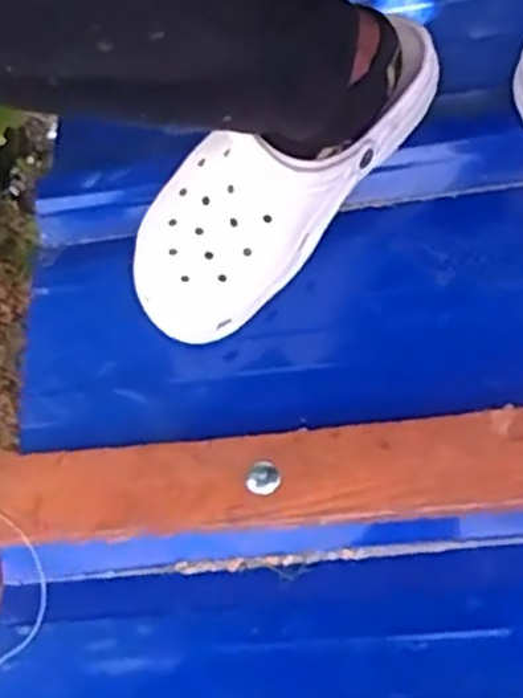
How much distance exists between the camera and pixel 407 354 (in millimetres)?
578

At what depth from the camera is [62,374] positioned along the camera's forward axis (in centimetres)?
57.6

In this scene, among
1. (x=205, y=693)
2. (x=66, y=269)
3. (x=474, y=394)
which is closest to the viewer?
(x=205, y=693)

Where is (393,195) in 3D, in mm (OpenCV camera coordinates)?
(99, -116, 638)

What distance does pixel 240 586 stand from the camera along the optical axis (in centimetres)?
50.4

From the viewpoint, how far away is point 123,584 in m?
0.51

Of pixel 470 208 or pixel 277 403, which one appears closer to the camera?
pixel 277 403

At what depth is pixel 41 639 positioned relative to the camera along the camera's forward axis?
487mm

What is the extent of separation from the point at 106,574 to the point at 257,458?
0.373 feet

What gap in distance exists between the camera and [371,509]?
1.563 ft

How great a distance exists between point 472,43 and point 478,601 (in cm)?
47.5

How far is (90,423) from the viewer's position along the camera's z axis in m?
0.56

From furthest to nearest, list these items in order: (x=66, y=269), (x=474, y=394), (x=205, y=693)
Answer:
1. (x=66, y=269)
2. (x=474, y=394)
3. (x=205, y=693)

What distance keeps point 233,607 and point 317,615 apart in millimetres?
47

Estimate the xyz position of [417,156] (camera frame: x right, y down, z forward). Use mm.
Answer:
(118, -146, 644)

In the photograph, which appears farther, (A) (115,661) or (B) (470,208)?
(B) (470,208)

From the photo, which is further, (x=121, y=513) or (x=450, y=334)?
(x=450, y=334)

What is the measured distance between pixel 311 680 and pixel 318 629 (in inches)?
1.02

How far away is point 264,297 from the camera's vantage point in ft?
1.94

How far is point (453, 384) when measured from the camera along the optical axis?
558 mm

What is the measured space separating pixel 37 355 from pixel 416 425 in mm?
257

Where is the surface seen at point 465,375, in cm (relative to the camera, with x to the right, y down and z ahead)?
(13.0, 1.5, 56.1)

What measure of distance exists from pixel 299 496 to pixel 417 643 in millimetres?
94
